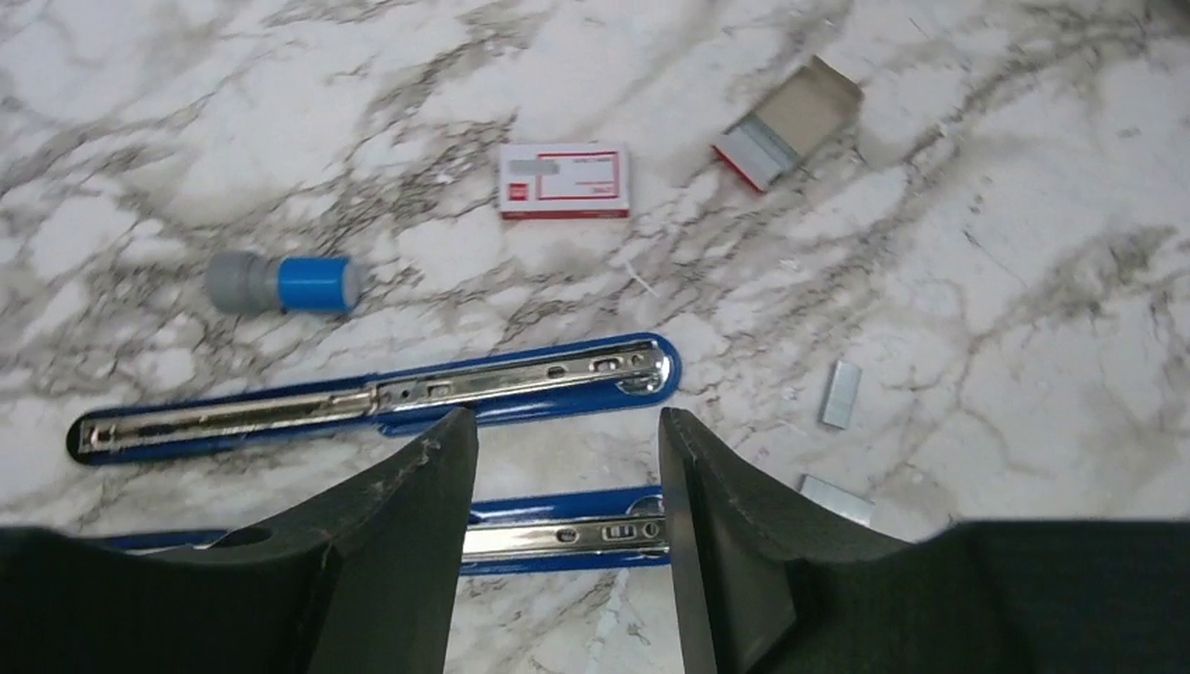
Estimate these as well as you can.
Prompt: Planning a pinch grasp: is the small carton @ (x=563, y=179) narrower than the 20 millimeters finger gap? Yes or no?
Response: No

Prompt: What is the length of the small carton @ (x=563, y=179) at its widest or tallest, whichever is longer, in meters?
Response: I make the small carton @ (x=563, y=179) about 0.068 meters.

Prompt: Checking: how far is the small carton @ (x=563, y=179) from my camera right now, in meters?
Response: Maybe 0.321 meters.

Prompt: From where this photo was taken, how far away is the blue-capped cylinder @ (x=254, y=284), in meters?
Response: 0.292 meters.

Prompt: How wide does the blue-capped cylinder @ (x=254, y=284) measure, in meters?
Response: The blue-capped cylinder @ (x=254, y=284): about 0.025 meters.

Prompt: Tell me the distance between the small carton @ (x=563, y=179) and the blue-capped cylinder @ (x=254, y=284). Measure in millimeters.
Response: ~161 millimeters

